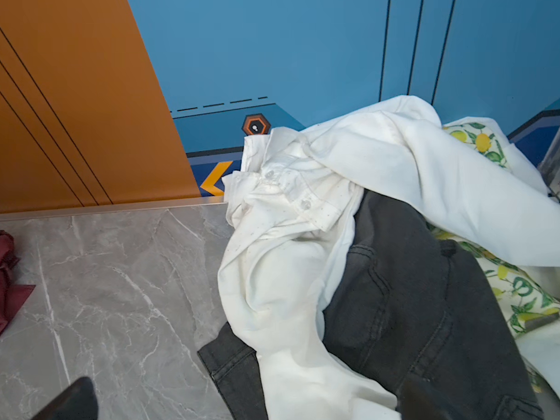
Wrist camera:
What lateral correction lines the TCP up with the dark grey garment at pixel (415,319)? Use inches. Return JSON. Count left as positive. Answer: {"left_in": -5.5}
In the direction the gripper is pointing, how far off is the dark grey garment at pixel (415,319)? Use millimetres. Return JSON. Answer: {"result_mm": 125}
